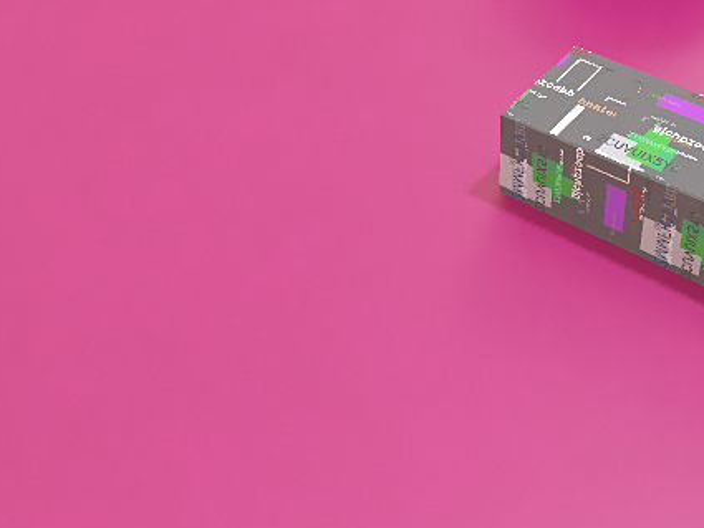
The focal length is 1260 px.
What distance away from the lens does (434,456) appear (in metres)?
0.409

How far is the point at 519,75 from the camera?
54.5 cm

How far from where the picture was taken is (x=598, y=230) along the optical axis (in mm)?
470

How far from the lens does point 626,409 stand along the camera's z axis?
1.367 ft

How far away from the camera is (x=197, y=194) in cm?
50.6
